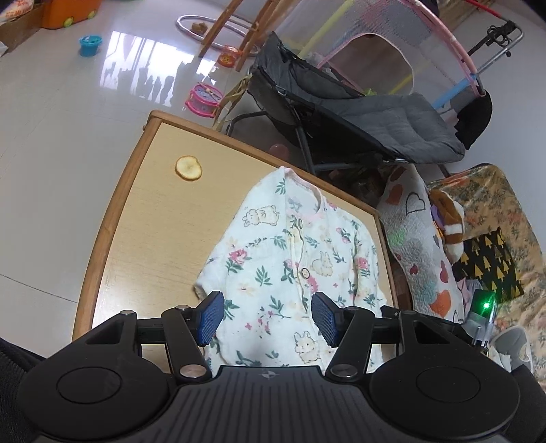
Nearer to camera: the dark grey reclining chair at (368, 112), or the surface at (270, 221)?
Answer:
It's the surface at (270, 221).
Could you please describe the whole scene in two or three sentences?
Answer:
A black gripper reaches over a low wooden-edged table, where a white cloth printed with leaves, flowers and animals lies crumpled near a small round yellowish item. Behind the table is a dark grey reclining chair, with a bicycle and bundles of patterned fabric to the right. The floor is pale and glossy, with a few small colourful items scattered on it.
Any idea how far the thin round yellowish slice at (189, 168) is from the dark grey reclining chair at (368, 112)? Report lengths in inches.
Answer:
roughly 39.5 inches
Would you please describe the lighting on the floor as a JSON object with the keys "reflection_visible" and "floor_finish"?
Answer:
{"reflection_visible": true, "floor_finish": "glossy"}
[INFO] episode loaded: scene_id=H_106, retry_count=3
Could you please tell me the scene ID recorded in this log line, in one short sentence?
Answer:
The scene ID is H_106.
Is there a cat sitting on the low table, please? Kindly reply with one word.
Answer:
No
